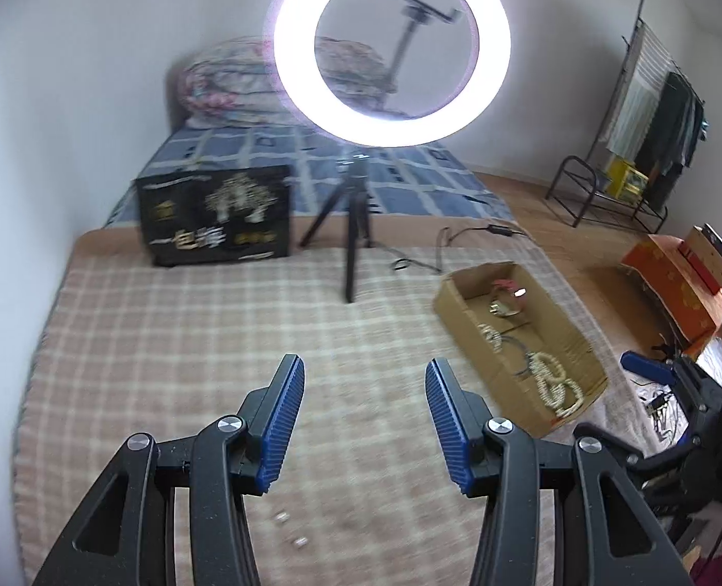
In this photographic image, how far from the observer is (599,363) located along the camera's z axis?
35.9 cm

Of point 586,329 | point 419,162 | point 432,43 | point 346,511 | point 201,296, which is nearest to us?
point 346,511

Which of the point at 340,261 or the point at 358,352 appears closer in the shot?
the point at 358,352

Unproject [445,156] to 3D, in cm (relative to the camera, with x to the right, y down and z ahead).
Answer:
(29.9, -48.2, 102.4)

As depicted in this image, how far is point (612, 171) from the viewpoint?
61.11 inches

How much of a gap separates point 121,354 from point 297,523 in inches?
11.20

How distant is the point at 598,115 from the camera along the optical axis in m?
1.555

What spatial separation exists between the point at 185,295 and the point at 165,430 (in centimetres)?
19.7

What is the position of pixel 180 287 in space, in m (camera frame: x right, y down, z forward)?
(-0.257, -0.006, 0.404)

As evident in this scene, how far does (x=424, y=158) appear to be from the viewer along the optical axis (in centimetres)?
96.3

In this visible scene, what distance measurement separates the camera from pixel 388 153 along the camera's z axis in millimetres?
918

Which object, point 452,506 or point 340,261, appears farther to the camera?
point 340,261

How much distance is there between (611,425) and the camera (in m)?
0.354

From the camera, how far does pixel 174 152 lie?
2.458ft

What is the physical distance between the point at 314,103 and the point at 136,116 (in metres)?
0.640

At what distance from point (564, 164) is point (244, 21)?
194.0 centimetres

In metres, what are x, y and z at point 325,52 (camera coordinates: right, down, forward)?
(-0.115, -0.762, 0.797)

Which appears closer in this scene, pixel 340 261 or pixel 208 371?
pixel 208 371

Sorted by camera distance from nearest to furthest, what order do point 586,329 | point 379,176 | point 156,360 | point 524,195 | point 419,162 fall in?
point 156,360 → point 586,329 → point 379,176 → point 419,162 → point 524,195

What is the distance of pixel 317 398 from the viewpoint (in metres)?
0.339

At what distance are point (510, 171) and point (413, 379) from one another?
1974 mm

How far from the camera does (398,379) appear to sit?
0.373 metres

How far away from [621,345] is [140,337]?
148.4 centimetres
